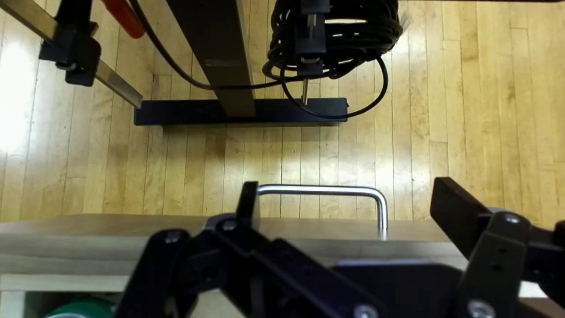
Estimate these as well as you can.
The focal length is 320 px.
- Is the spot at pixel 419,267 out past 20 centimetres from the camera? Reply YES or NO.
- NO
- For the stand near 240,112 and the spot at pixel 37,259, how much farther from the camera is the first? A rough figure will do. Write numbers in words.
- Sixty-eight centimetres
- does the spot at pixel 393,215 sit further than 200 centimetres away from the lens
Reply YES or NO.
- NO
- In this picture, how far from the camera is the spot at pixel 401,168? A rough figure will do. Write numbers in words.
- One hundred centimetres
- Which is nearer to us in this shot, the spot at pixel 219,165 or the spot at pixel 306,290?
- The spot at pixel 306,290
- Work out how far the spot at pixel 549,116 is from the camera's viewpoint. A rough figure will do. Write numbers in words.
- One hundred five centimetres
